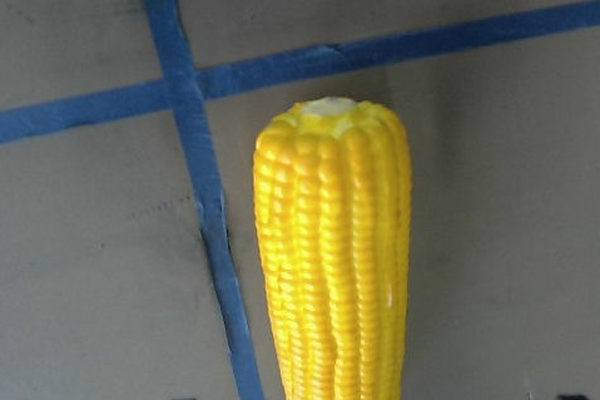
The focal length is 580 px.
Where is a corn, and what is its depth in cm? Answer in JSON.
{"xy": [332, 184], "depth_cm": 16.6}
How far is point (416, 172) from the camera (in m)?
0.224
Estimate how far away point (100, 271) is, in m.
0.206
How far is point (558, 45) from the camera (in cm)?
21.6
